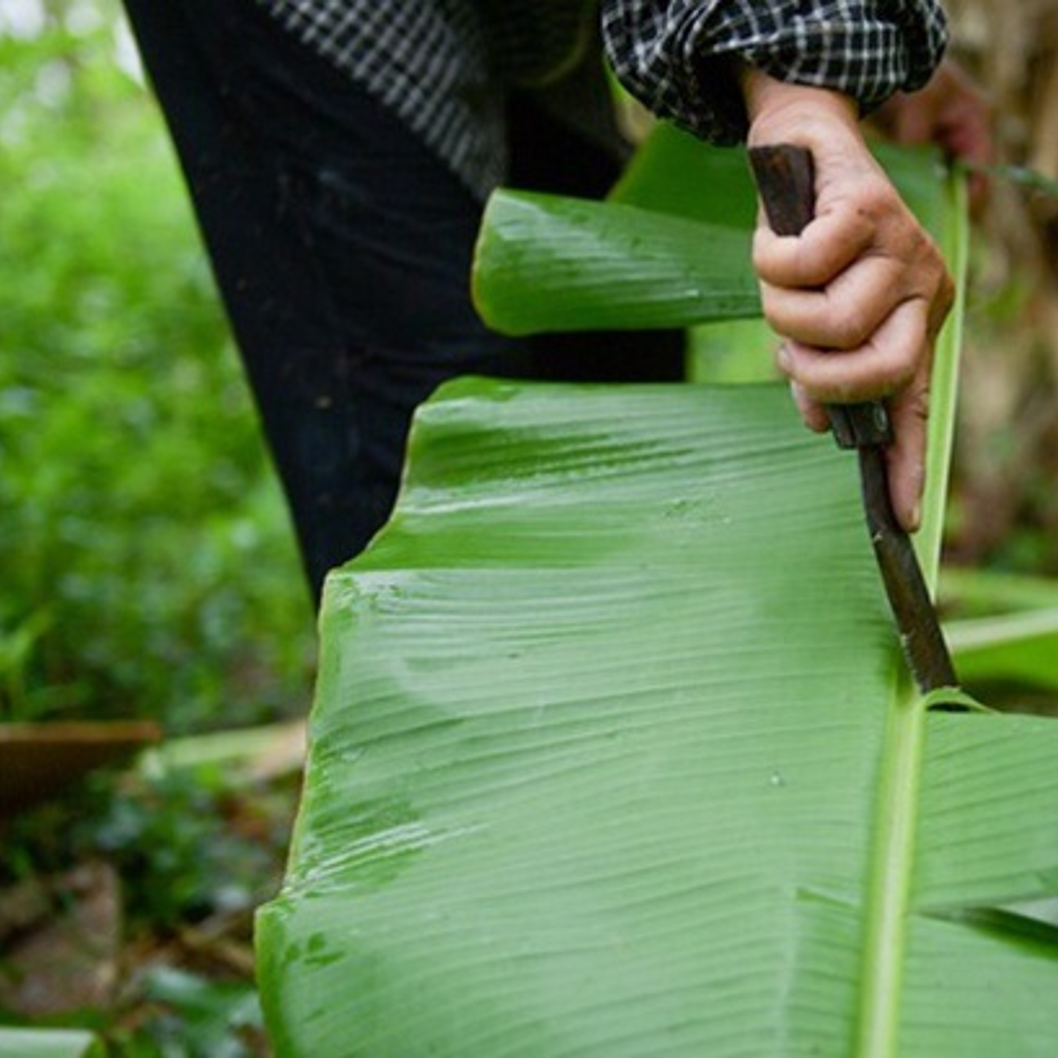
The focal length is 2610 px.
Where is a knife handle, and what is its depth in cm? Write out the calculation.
Pixel: (790, 221)
Opposite edges: (772, 146), (867, 446)
Size in the image = sqrt((867 - 772)**2 + (446 - 146)**2) = 315 px
True size ~ 12.5 cm
Distance from the camera = focal length * true size / size in the image = 2610 * 12.5 / 315 = 103.6 cm
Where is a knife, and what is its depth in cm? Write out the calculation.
Pixel: (867, 443)
Opposite edges: (774, 148), (940, 686)
Size in the image = sqrt((940 - 774)**2 + (686 - 148)**2) = 563 px
True size ~ 23.1 cm
Distance from the camera = focal length * true size / size in the image = 2610 * 23.1 / 563 = 107.1 cm
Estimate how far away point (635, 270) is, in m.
1.272
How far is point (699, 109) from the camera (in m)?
1.138
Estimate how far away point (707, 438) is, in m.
1.229
